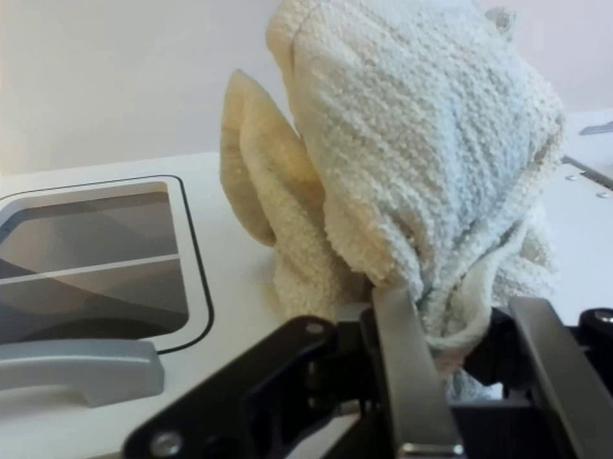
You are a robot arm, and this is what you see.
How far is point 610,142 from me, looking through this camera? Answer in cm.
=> Its depth is about 40.5 centimeters.
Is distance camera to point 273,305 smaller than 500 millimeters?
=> Yep
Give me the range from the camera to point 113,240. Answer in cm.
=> 31.2 centimeters.
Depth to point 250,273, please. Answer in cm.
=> Close to 25.6 centimeters.
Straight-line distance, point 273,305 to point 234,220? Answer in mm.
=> It's about 98 millimeters.
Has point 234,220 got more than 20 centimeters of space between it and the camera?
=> Yep
